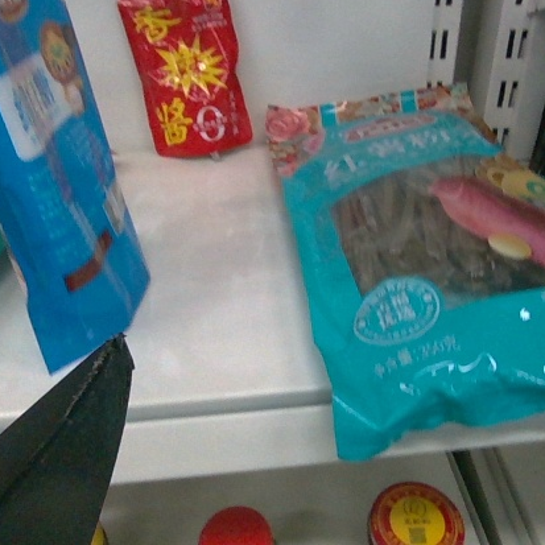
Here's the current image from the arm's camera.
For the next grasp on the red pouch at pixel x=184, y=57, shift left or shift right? Left, that's it.
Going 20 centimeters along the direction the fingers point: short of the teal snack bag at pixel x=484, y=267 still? No
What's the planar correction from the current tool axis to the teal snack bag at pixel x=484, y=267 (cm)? Shift 8.4 centimeters to the right and 7.1 centimeters down.
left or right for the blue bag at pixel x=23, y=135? Left!
